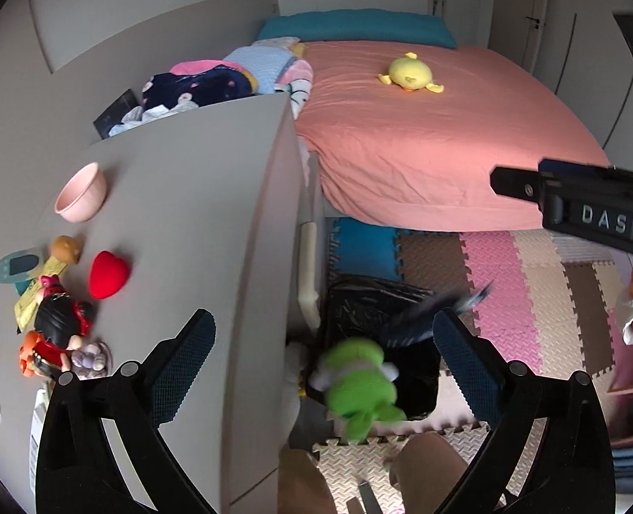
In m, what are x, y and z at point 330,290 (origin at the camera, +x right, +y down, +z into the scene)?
(0.039, 0.096, 0.759)

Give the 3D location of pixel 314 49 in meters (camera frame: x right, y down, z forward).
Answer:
(-0.020, -1.223, 1.231)

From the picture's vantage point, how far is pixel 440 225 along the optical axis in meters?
0.967

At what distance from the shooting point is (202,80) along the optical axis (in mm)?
495

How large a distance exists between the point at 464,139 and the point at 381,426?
963 mm

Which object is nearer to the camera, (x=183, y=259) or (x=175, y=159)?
(x=183, y=259)

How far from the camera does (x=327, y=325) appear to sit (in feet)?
2.416

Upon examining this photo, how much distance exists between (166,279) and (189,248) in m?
0.034

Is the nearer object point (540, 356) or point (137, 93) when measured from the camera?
point (137, 93)

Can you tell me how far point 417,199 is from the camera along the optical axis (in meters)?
0.868

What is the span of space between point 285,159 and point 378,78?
923 mm

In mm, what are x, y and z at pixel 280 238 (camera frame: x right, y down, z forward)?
(-43, -22, 321)

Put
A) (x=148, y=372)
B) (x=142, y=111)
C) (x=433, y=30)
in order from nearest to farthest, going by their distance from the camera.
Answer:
(x=148, y=372)
(x=142, y=111)
(x=433, y=30)

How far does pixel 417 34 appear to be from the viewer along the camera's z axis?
1.228 meters

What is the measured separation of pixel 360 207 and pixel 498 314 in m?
0.681

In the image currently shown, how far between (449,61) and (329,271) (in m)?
1.369

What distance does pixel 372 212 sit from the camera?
93.6 centimetres

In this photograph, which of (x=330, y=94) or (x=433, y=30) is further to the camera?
(x=433, y=30)

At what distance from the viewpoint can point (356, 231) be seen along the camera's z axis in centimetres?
111.3

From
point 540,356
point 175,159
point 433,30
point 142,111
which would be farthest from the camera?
point 433,30

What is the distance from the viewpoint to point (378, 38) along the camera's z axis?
4.241 feet

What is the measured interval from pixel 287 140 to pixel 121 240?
0.821ft

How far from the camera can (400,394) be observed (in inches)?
26.95
